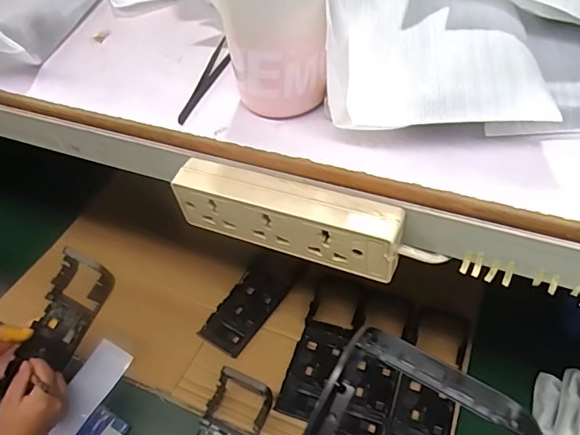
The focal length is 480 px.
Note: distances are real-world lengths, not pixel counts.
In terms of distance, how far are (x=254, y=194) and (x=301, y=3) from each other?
5.13 inches

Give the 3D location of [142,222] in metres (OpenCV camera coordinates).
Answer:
(-0.298, 0.010, 0.965)

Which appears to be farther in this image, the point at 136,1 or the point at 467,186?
the point at 136,1

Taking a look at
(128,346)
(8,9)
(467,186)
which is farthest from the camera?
(128,346)

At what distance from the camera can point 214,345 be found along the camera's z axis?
75.6 centimetres

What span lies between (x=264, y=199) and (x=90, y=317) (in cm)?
48.1

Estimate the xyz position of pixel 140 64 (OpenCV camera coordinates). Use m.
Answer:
(-0.141, -0.145, 0.453)

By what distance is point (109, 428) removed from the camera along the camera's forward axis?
2.287 ft

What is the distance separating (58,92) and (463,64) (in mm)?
352

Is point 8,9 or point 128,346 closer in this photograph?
point 8,9

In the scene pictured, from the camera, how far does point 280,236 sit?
355 millimetres

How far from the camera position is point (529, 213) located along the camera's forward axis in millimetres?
284

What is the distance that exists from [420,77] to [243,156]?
136 mm

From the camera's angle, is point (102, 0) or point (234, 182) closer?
point (234, 182)

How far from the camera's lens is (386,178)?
0.317 meters

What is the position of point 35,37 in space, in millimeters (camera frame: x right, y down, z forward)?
(-246, -174, 463)

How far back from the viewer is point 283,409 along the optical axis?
0.670 meters

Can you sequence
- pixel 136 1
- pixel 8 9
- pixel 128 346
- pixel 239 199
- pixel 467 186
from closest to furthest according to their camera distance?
pixel 467 186 < pixel 239 199 < pixel 8 9 < pixel 136 1 < pixel 128 346

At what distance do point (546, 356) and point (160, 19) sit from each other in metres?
0.644

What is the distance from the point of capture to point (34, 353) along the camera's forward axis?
695mm

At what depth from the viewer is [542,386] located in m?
0.630

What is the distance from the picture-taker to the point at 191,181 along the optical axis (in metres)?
0.363

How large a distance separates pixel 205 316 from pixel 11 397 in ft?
0.929
